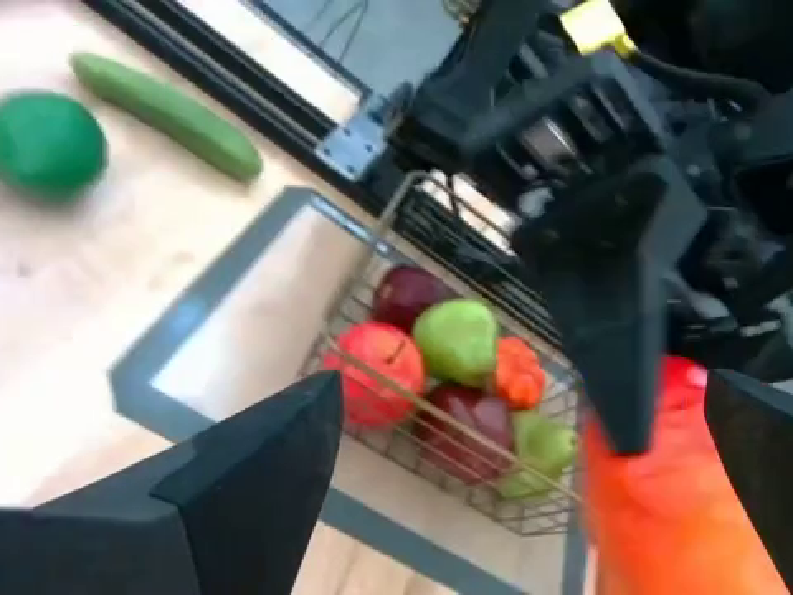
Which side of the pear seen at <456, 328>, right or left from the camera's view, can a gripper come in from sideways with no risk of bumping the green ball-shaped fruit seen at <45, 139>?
Right.
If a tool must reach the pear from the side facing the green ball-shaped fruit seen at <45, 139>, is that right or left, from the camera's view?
Left.
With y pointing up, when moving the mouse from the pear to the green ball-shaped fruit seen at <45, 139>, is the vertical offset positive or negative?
Positive.
